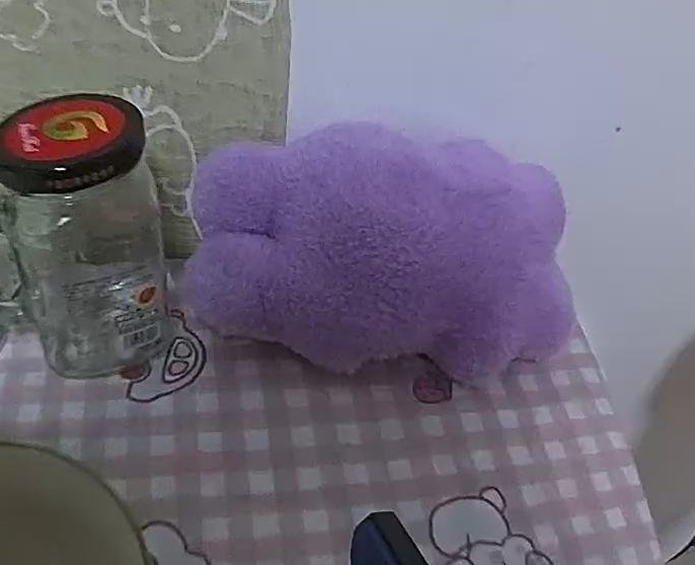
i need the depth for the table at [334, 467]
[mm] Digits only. 309
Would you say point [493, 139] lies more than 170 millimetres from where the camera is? yes
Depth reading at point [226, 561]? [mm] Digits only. 262
